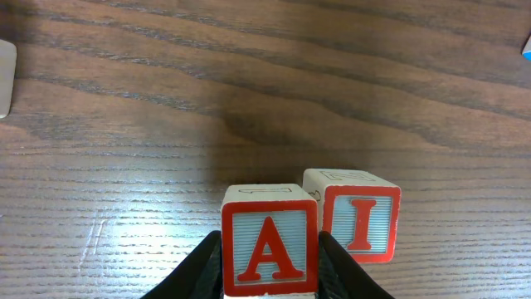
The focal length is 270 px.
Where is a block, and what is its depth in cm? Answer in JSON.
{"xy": [270, 243], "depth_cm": 8.0}
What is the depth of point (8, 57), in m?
0.100
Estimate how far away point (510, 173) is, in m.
0.138
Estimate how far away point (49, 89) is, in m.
0.108
